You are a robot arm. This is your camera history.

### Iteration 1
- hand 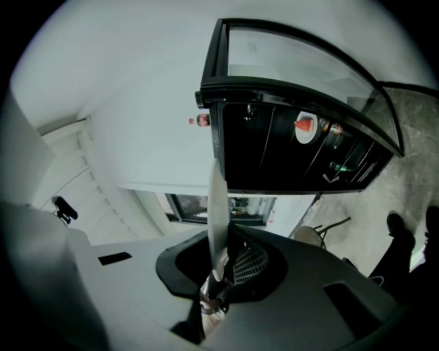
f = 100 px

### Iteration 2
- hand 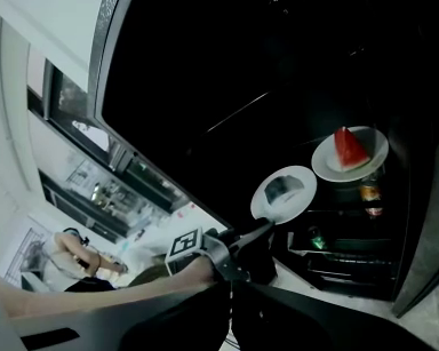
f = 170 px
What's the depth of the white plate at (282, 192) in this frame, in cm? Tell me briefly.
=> 33.1 centimeters or so.
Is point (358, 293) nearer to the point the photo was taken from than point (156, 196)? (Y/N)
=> Y.
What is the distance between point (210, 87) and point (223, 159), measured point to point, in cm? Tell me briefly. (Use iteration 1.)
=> Estimated: 20.1 centimeters.
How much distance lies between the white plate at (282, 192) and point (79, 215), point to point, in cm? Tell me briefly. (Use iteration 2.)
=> Approximately 327.6 centimeters.
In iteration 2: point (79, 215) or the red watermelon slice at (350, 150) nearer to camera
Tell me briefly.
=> The red watermelon slice at (350, 150) is in front.
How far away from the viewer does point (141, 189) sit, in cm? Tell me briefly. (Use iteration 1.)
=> 102.2 centimeters, roughly.
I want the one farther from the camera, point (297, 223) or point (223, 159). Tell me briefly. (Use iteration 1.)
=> Point (297, 223) is farther.
